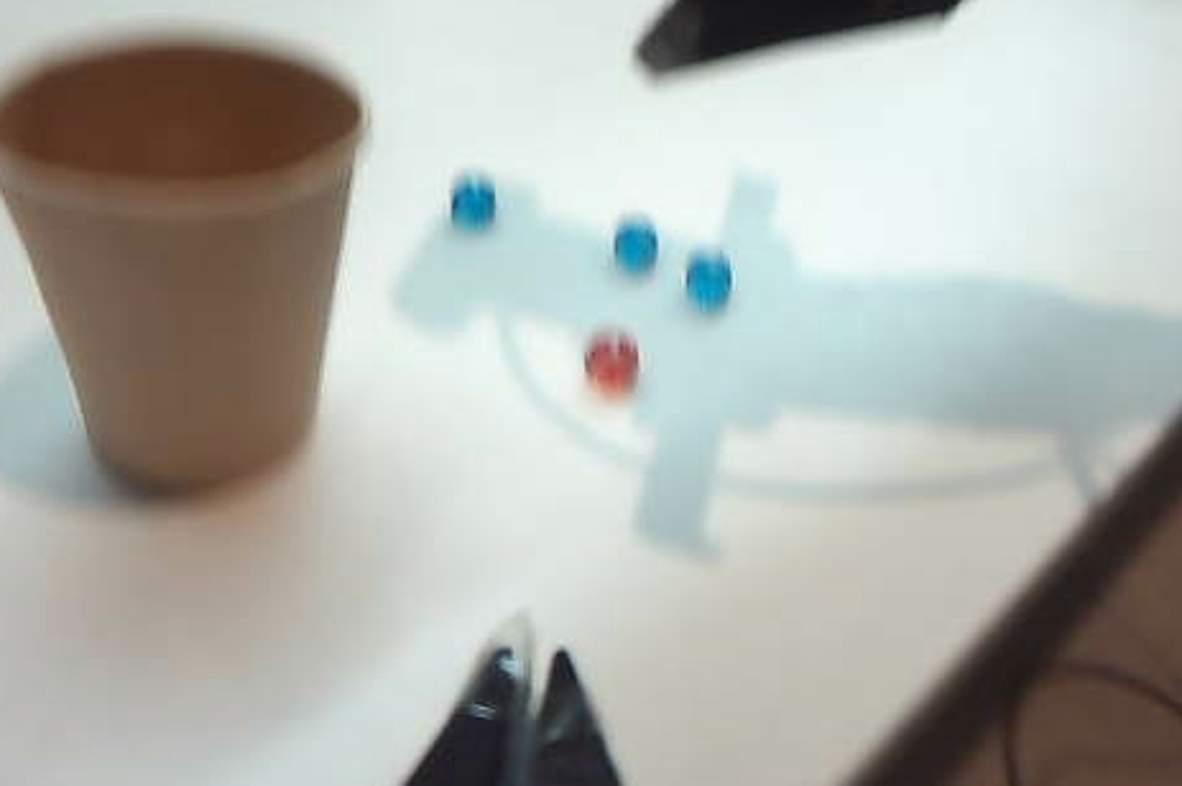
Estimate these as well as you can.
**Question:** The tan paper cup — how long is it?
**Answer:** 102 mm

**Question:** The tan paper cup less wide than 150 mm? (yes/no)
**Answer:** Yes

**Question:** How far back from the lens is the tan paper cup?
**Answer:** 284 mm

